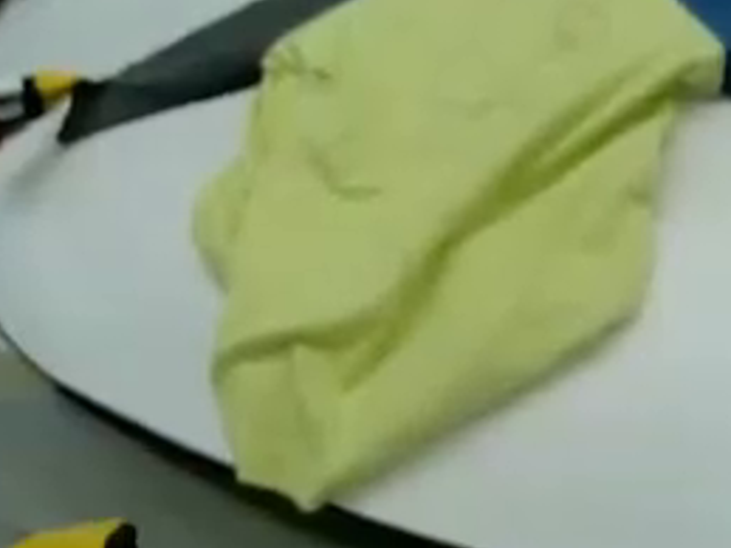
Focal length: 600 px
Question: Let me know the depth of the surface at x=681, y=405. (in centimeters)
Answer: The depth is 19.5cm.

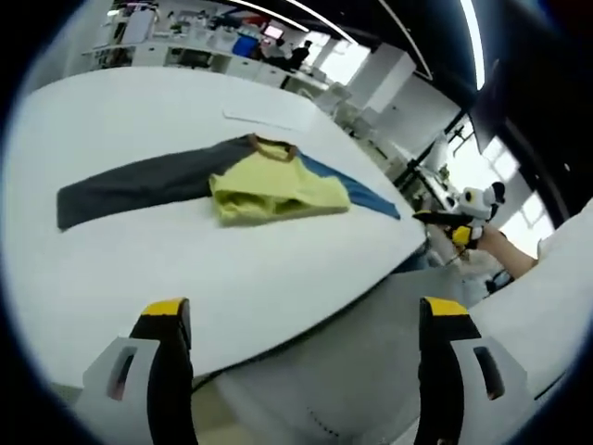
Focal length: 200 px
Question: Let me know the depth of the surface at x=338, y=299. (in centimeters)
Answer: The depth is 30.5cm.

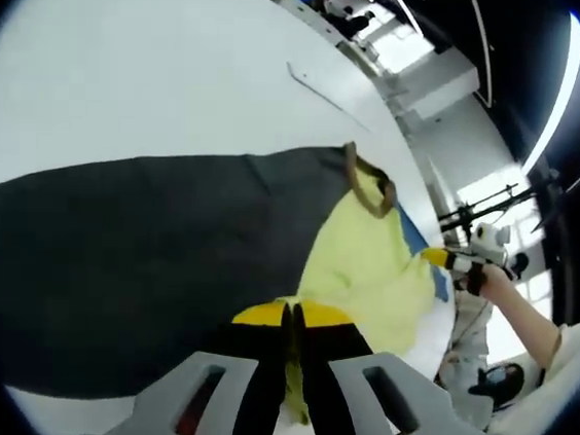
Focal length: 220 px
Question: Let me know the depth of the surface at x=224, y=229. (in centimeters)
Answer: The depth is 12.2cm.

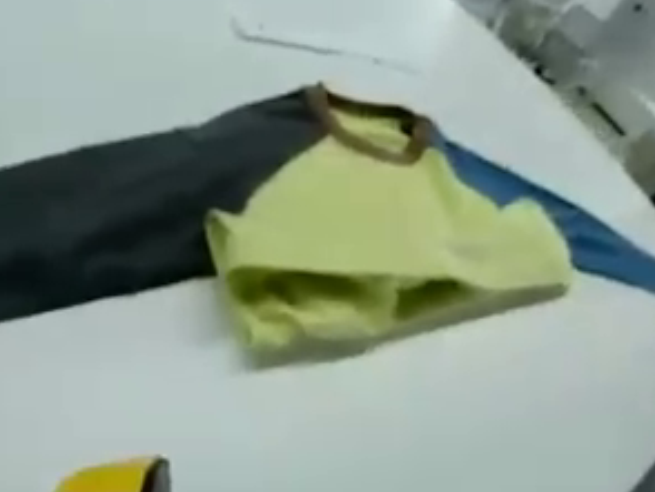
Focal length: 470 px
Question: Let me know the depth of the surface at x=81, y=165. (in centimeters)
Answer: The depth is 28.8cm.

